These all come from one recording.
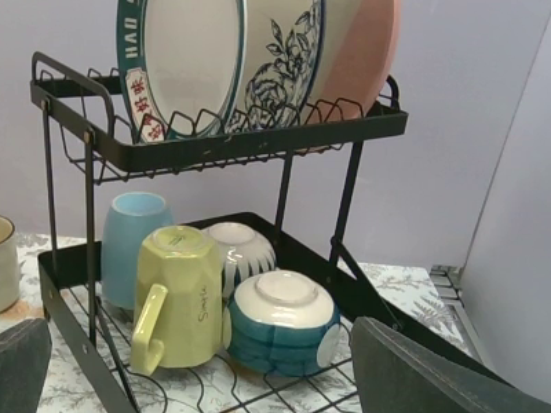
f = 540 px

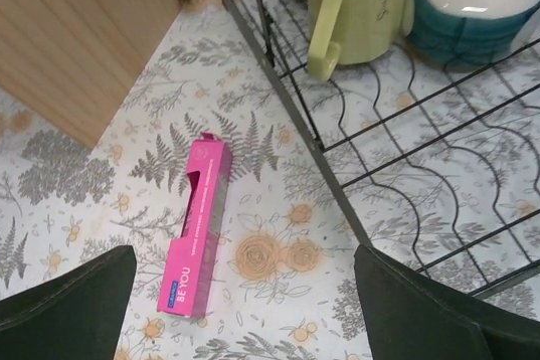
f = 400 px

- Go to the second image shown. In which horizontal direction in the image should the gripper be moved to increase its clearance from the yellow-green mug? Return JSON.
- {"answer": "left"}
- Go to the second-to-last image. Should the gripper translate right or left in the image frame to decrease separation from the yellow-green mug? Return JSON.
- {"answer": "left"}
